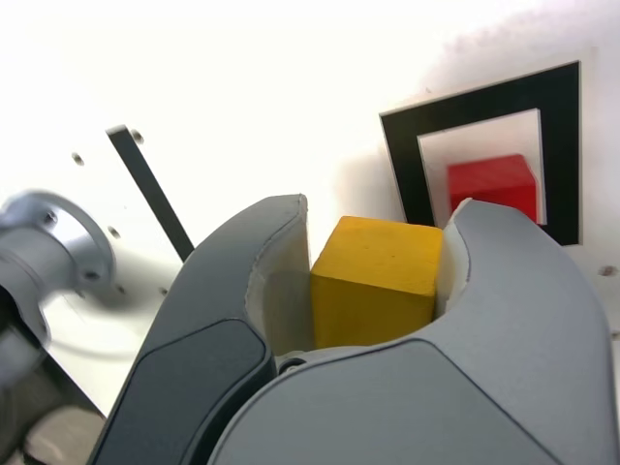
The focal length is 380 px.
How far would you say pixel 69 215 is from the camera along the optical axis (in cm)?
31.4

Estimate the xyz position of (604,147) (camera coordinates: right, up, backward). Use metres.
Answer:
(0.155, 0.044, -0.195)

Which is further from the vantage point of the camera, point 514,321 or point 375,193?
point 375,193

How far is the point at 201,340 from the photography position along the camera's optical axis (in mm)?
72

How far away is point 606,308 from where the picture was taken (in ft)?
0.80

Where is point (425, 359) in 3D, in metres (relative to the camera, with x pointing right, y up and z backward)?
(0.019, -0.020, -0.060)

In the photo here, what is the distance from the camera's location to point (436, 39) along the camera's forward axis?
0.621 feet

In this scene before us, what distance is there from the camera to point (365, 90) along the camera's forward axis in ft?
0.69

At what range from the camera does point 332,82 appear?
214 millimetres

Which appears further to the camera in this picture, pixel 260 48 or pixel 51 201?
pixel 51 201

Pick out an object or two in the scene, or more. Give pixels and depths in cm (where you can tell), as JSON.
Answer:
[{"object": "yellow cube", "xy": [376, 277]}, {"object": "red cube", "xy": [490, 184], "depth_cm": 18.6}]

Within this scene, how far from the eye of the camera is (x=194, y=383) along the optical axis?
6.5cm

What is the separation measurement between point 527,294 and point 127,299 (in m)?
0.38

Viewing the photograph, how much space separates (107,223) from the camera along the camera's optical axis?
1.055 ft

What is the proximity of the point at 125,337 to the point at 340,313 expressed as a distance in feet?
1.20

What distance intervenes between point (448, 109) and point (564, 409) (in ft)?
0.60

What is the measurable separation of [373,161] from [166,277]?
215 mm

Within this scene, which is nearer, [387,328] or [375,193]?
[387,328]
